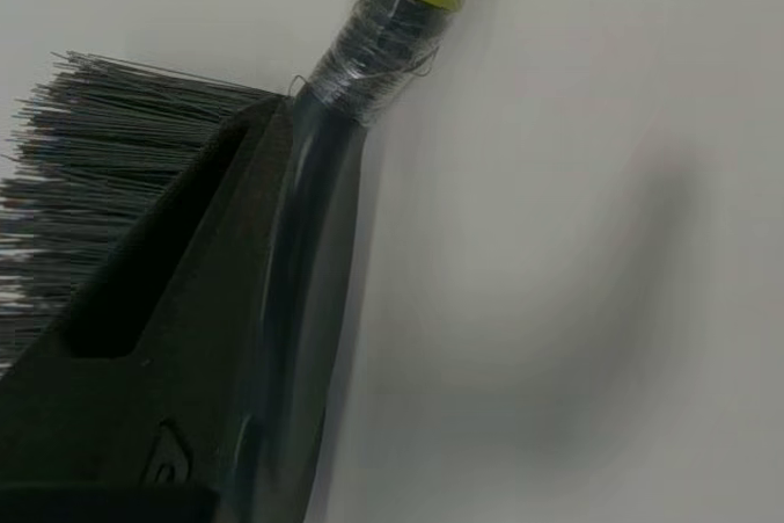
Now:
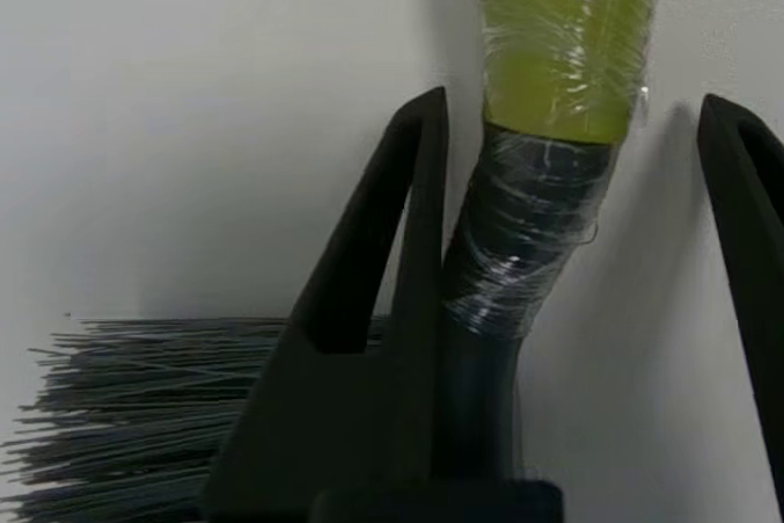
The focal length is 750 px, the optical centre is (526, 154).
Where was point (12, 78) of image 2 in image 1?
out of view
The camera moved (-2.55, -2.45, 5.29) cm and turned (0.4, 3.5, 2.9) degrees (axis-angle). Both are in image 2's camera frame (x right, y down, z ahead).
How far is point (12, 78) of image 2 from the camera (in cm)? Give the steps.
Match in image 1: out of view, so can't triangulate
Depth ≈ 14.1 cm
